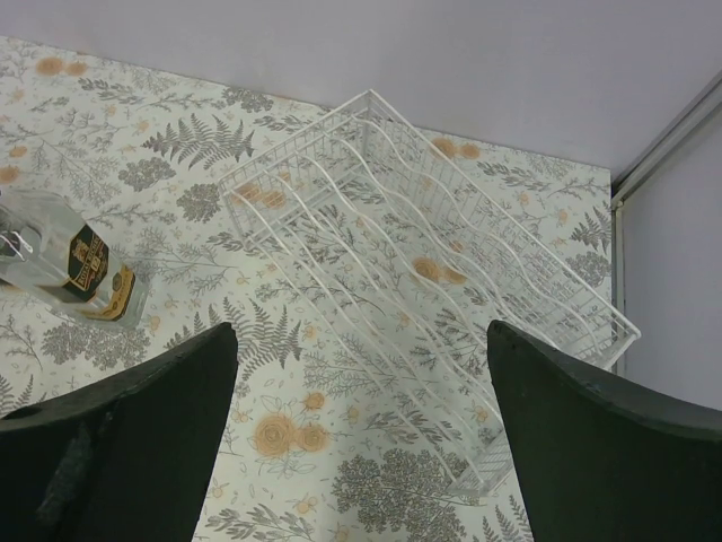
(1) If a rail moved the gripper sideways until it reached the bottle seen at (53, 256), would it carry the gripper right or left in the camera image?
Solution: Left
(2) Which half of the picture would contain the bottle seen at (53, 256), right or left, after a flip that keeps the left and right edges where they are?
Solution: Left
